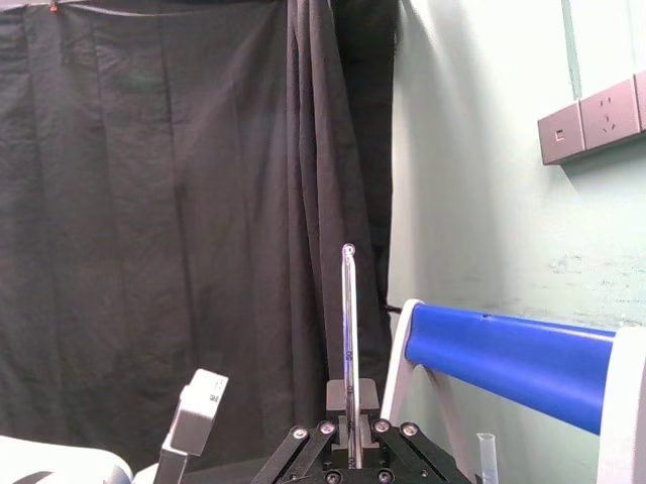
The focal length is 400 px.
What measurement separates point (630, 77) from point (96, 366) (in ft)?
4.435

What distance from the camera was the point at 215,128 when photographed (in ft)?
3.876

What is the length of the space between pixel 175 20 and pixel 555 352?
1333 millimetres

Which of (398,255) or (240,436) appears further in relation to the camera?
(398,255)

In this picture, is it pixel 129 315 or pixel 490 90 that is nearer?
pixel 490 90

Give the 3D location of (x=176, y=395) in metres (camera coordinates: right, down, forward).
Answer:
(-0.432, 0.423, 1.133)

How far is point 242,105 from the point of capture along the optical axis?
3.920ft

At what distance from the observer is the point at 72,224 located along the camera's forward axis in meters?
1.127

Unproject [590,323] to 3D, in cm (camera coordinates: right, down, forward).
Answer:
(46.4, 13.2, 69.3)

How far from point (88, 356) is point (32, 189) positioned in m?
0.503

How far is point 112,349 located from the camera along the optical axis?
3.683ft

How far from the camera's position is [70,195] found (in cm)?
113.0

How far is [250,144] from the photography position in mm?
1192

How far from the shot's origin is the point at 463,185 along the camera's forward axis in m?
1.005

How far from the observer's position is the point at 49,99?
3.726ft

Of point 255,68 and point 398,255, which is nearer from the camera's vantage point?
point 255,68

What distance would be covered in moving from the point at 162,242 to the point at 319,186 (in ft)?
1.724

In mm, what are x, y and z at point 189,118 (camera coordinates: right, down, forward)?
(-409, -387, 1177)

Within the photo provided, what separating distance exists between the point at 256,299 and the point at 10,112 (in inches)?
34.80

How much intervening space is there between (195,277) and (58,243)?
15.61 inches

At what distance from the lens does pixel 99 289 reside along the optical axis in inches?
44.35
